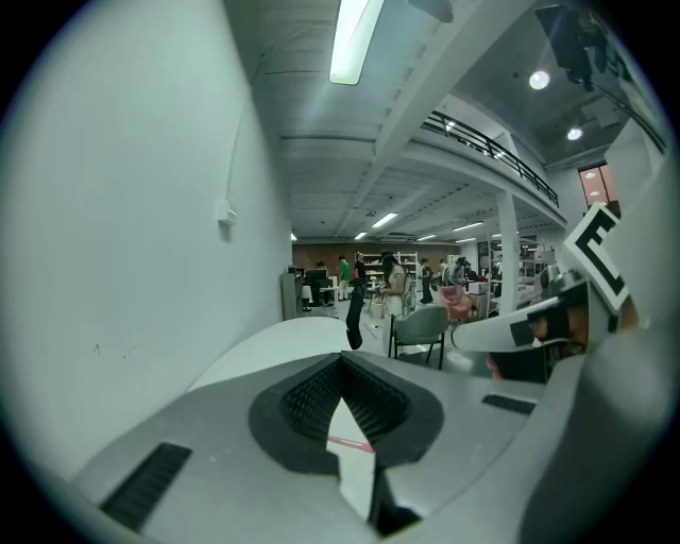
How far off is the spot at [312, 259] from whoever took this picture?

roughly 4.50 metres

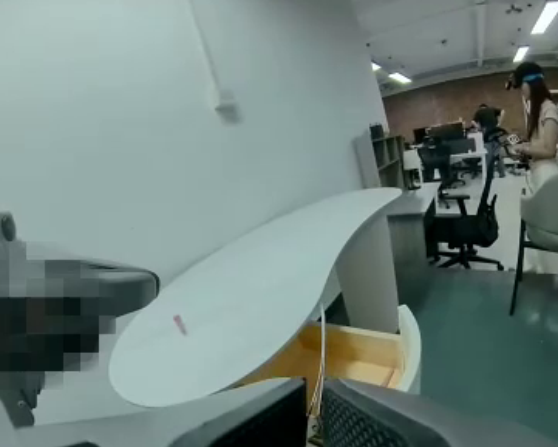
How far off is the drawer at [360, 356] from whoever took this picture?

roughly 0.45 metres

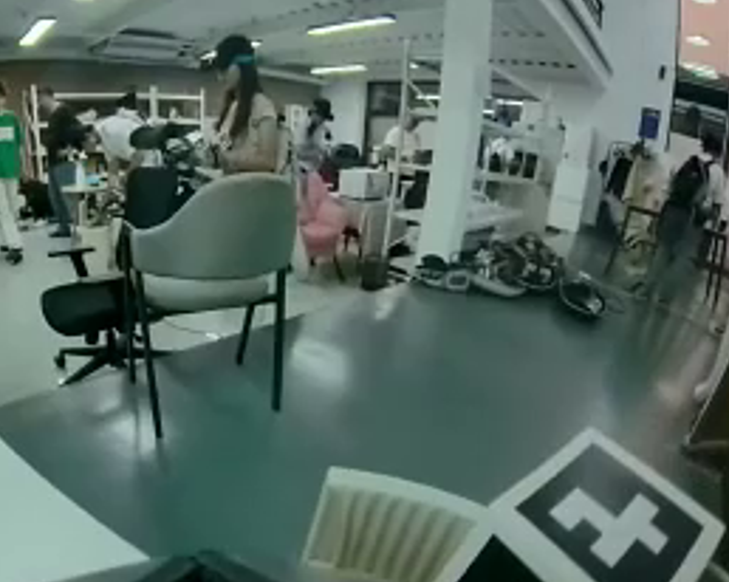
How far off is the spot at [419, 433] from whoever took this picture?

roughly 1.47 metres

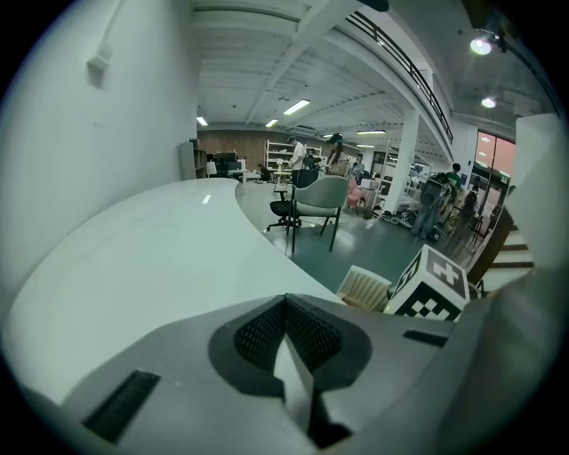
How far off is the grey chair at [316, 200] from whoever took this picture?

roughly 1.05 metres

